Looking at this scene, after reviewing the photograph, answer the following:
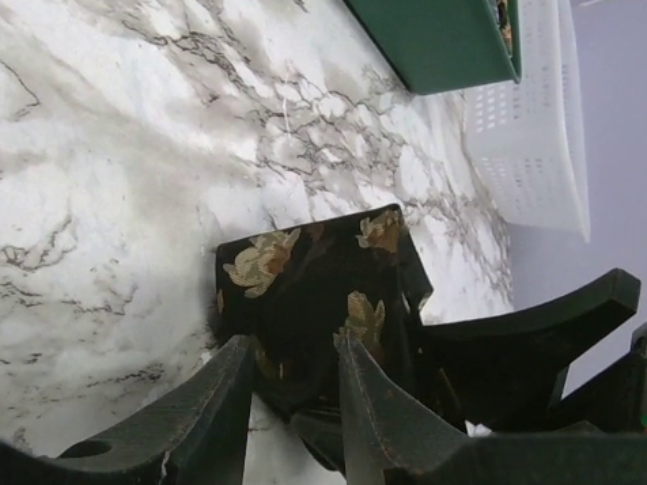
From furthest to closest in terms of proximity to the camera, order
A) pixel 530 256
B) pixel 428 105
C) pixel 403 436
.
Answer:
pixel 530 256 → pixel 428 105 → pixel 403 436

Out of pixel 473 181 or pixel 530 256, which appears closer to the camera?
pixel 473 181

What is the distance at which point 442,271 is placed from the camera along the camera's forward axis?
1.592 feet

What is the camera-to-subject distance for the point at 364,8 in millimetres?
362

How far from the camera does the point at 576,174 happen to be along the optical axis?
72.7 cm

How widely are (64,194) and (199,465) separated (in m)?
0.11

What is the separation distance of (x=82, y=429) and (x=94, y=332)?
0.03m

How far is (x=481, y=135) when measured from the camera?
1.894 ft

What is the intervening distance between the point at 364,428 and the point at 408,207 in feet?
1.15

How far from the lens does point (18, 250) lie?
0.15 metres

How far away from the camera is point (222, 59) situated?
24.1cm

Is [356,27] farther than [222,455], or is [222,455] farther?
[356,27]

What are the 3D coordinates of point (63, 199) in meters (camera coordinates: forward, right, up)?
(0.164, -0.080, 0.013)

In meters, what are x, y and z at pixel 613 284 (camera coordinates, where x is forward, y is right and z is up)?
(0.190, 0.104, -0.015)

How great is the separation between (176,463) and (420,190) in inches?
15.93

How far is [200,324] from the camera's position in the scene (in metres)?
0.21

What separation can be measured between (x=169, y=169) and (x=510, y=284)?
64.0 centimetres

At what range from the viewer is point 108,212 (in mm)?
178

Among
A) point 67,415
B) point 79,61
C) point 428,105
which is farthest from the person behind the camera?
point 428,105

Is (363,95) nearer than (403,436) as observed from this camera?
No

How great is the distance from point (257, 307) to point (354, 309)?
0.123ft

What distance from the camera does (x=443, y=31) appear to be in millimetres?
372

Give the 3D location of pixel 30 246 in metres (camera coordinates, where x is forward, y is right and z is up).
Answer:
(0.152, -0.084, -0.001)
